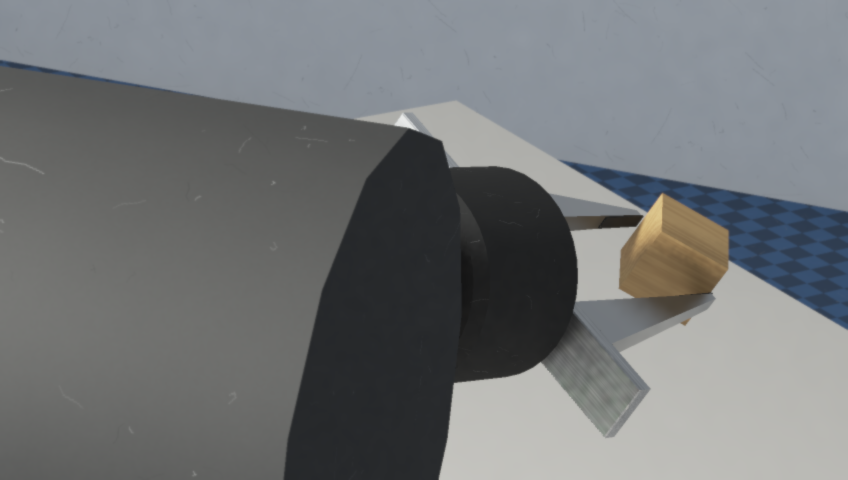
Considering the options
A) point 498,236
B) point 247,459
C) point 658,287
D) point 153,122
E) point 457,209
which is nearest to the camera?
point 247,459

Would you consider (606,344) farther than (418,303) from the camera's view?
Yes

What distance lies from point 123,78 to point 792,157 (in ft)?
2.816

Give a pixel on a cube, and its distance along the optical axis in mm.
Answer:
(673, 253), 1086 mm

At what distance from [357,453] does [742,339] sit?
42.49 inches

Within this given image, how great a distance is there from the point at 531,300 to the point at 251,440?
534 millimetres

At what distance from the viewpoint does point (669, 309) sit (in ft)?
3.489

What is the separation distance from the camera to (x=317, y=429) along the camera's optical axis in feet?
1.532

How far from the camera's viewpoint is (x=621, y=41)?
141.69 inches

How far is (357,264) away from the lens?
47.5cm

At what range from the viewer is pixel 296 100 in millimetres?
3779

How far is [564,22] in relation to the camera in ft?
11.863

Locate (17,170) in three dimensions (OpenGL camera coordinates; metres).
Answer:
(-0.063, 0.011, -0.479)

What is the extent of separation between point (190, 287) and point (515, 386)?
1.038 metres

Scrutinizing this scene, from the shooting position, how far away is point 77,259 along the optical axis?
0.466m

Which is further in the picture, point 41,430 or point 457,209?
point 457,209

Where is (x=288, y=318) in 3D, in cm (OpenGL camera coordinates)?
(-2.0, -1.2, -45.7)

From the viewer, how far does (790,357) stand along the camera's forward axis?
1540mm
